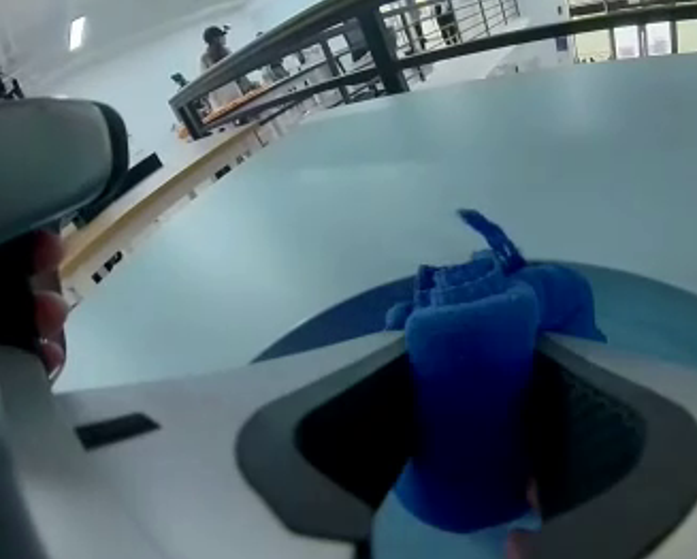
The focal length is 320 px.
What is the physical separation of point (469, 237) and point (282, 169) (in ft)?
1.236

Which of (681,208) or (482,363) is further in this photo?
(681,208)

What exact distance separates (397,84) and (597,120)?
67.8cm

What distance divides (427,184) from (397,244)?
7.7cm

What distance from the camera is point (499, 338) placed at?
84mm

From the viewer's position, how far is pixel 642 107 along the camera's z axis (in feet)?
0.615

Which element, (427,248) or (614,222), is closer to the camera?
(614,222)

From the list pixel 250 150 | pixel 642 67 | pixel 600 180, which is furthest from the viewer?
pixel 250 150

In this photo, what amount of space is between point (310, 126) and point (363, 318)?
0.607 meters

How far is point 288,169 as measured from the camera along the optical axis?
19.16 inches

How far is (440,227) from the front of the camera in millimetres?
227

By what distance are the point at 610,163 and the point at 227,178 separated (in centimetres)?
62.6

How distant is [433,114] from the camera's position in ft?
1.325

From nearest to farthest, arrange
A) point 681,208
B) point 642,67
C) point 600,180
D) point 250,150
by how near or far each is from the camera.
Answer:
point 681,208
point 600,180
point 642,67
point 250,150

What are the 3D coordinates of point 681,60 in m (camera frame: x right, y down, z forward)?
(0.419, -0.263, 0.196)

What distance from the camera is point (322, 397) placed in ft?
0.257

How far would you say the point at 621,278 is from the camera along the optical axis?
0.315 ft

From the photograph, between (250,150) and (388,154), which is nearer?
(388,154)

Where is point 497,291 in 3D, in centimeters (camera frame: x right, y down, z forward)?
(4.4, 0.5, 9.2)

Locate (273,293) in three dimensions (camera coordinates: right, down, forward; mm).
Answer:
(-58, 12, 272)

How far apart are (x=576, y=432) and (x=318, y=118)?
2.463 ft

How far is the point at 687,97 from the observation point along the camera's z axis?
0.159m

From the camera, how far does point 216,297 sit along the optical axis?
1.018 feet
